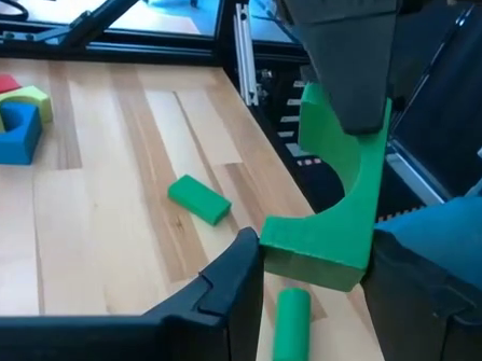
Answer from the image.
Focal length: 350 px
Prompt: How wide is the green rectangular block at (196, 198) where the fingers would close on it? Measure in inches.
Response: 1.2

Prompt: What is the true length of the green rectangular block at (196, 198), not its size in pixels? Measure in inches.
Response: 2.5

